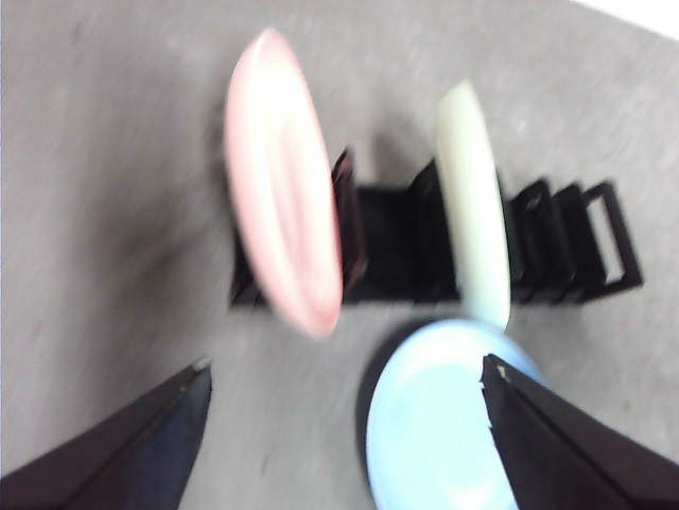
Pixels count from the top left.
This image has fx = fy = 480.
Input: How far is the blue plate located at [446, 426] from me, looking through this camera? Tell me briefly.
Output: In camera coordinates, the blue plate located at [446, 426] has a depth of 0.419 m.
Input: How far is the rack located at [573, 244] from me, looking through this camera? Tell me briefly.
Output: In camera coordinates, the rack located at [573, 244] has a depth of 0.494 m.
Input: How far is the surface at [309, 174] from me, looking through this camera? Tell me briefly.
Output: In camera coordinates, the surface at [309, 174] has a depth of 0.377 m.
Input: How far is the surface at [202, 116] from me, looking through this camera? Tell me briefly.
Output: In camera coordinates, the surface at [202, 116] has a depth of 0.434 m.
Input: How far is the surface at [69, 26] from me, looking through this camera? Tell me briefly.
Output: In camera coordinates, the surface at [69, 26] has a depth of 0.412 m.
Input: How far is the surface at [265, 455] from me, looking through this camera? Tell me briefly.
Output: In camera coordinates, the surface at [265, 455] has a depth of 0.354 m.
